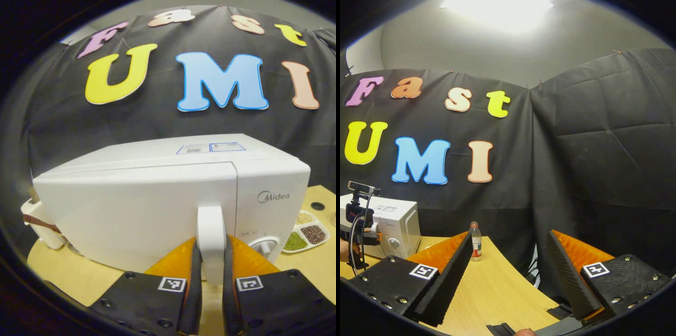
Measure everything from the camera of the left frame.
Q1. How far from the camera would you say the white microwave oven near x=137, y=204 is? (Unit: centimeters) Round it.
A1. Around 14 centimeters.

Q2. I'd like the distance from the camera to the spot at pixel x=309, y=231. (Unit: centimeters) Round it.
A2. Around 22 centimeters.

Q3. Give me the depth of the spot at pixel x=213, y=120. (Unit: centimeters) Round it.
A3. Around 52 centimeters.

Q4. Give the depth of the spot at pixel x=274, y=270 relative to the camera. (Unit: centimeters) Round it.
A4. Around 6 centimeters.

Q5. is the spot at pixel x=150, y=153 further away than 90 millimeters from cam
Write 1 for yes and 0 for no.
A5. 1

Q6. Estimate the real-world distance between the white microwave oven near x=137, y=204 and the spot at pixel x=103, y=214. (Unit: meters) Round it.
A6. Around 0.05 meters.

